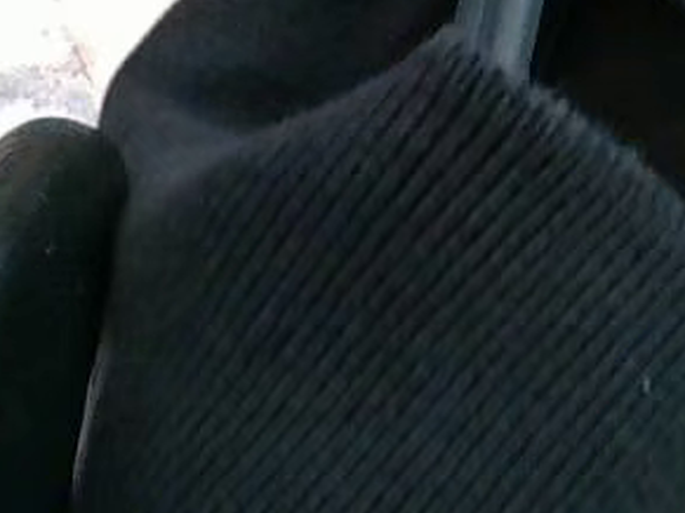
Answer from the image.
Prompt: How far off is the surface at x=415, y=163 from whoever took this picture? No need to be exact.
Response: approx. 6 centimetres

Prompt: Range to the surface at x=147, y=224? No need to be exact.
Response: approx. 8 centimetres

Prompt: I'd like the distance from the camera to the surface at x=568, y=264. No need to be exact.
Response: approx. 6 centimetres

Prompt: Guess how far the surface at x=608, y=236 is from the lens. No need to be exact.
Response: approx. 6 centimetres

